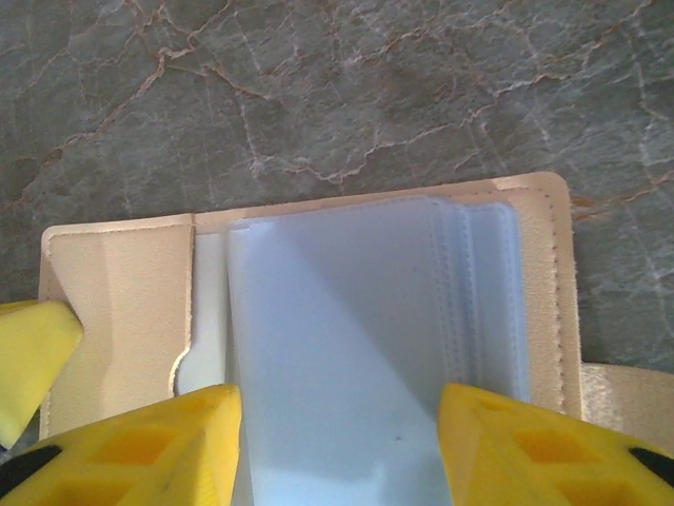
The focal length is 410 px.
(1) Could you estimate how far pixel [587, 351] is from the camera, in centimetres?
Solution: Approx. 9.0 centimetres.
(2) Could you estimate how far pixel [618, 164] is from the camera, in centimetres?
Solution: Approx. 8.9 centimetres.
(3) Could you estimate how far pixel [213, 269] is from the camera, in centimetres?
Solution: Approx. 12.1 centimetres.
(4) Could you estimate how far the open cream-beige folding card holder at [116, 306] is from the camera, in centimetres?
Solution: Approx. 13.0 centimetres.
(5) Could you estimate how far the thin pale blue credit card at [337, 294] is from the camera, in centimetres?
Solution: Approx. 9.8 centimetres.
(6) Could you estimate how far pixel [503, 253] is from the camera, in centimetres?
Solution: Approx. 8.8 centimetres.
